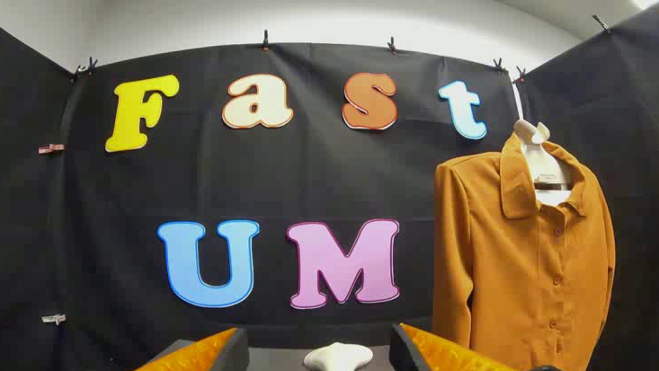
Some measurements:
Straight-line distance, the orange button-up shirt at pixel 524,266 to the spot at 149,75: 47.5in.
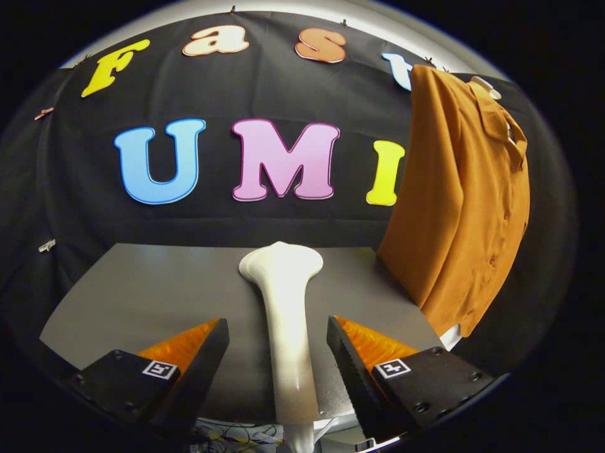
Straight-line distance, the white garment steamer at pixel 285,314 to the grey table at pixel 143,296: 7.5in.
